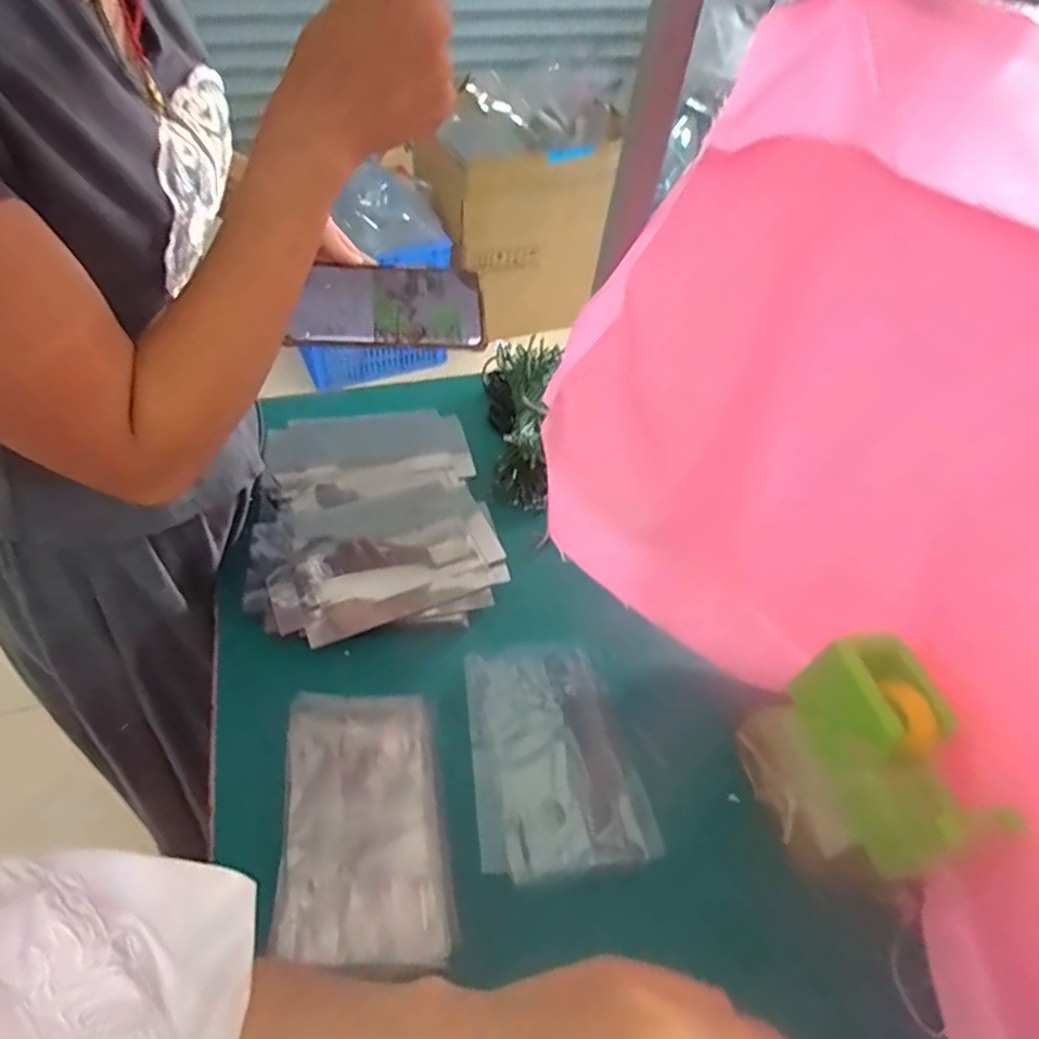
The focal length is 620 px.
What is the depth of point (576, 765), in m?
0.472
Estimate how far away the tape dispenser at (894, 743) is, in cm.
39.0
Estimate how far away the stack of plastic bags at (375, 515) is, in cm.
61.4
